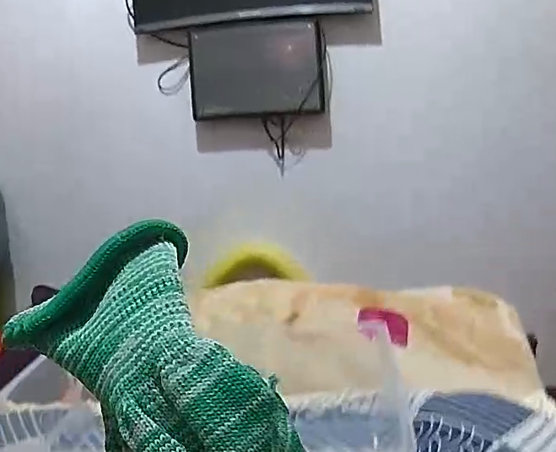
Q: Say the depth of the green knitted glove at (191, 431).
a. 0.30 metres b. 0.10 metres c. 0.17 metres d. 0.52 metres
A: b
Q: Not the pixel distance, the real one: how far is the green knitted glove at (191, 431) from point (428, 2)?
a. 1.64 metres b. 2.82 metres c. 0.96 metres d. 4.83 metres
A: a
Q: Measure the straight-line distance from point (255, 145) to point (15, 68).
a. 1.30 metres b. 0.92 metres
A: b
Q: I want to know how far point (385, 7) is from the camera.
a. 0.38 metres b. 1.50 metres c. 2.97 metres d. 0.76 metres
A: b
Q: Estimate the true distance between point (258, 147) and point (270, 325).
a. 0.91 metres b. 1.78 metres
A: a
